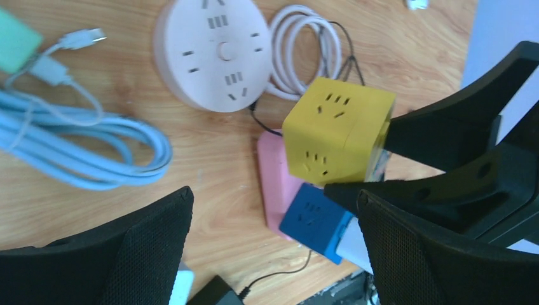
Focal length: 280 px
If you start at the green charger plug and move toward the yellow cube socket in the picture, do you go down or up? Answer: down
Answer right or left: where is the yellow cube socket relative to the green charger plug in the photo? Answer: right
